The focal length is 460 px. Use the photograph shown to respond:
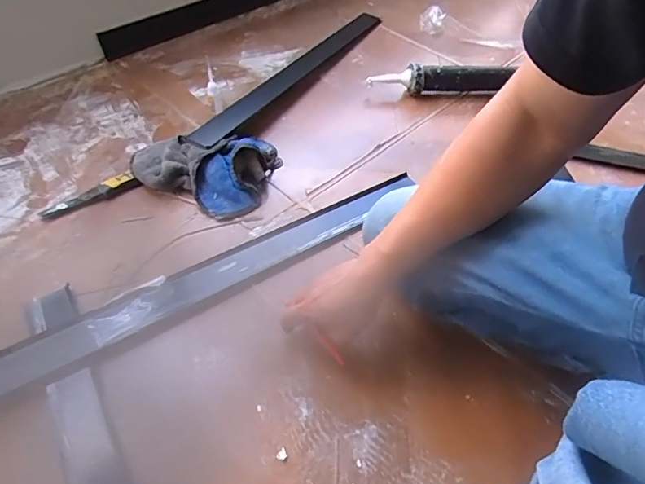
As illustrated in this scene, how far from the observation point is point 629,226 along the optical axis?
16.55 inches

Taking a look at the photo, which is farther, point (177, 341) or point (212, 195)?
point (212, 195)

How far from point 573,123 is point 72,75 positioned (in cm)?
100.5

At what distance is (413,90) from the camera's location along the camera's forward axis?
3.272 ft

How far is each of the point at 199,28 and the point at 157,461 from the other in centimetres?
104.4

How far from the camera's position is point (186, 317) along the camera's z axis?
0.65 meters

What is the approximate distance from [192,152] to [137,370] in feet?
1.24

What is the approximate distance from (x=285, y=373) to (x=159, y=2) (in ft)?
3.02

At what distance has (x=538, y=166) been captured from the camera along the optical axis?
430 millimetres

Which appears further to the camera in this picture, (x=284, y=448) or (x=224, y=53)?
(x=224, y=53)

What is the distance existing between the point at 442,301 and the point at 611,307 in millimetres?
221

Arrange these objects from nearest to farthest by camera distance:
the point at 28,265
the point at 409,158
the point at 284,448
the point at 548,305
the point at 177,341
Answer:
the point at 548,305
the point at 284,448
the point at 177,341
the point at 28,265
the point at 409,158

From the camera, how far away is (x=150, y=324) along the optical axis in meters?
0.63

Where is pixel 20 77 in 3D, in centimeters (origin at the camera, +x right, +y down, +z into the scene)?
(-63.0, -34.4, 102.2)

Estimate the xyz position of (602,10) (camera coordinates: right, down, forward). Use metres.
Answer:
(0.182, -0.151, 0.288)

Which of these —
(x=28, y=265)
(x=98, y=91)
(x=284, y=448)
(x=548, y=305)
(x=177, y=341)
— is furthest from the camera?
(x=98, y=91)

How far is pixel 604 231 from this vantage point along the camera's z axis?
45.9 centimetres

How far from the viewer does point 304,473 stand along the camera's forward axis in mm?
523

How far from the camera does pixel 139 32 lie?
1116mm

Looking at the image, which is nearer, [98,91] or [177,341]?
[177,341]

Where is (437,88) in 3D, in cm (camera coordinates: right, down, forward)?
(25.0, -33.2, 98.3)

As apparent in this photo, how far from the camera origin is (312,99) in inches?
39.32

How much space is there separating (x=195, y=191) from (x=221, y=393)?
0.34 metres
